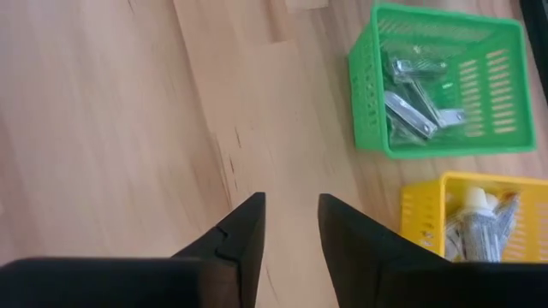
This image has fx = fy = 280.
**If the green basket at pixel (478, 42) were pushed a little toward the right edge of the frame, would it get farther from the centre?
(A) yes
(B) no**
(A) yes

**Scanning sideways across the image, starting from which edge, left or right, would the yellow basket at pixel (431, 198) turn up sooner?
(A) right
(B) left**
(A) right

